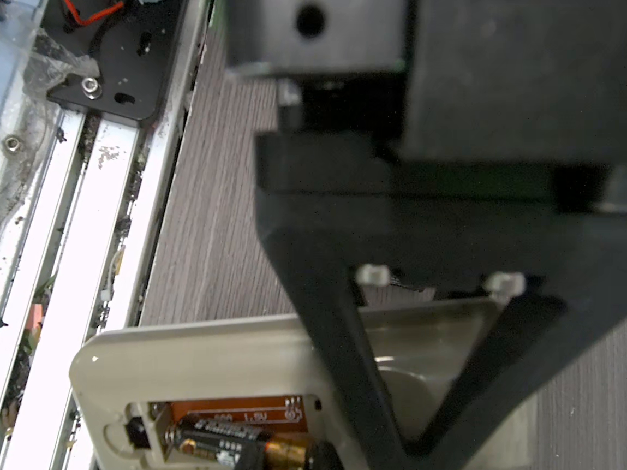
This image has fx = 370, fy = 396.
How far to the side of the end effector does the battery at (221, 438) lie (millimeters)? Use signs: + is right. -18
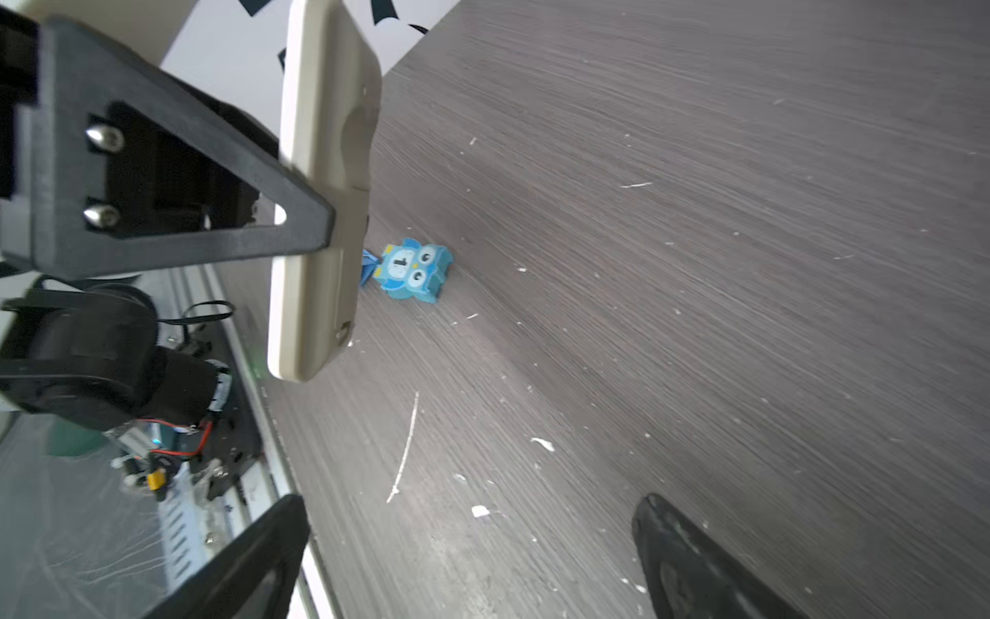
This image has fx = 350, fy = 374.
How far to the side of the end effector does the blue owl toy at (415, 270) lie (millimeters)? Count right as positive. -50
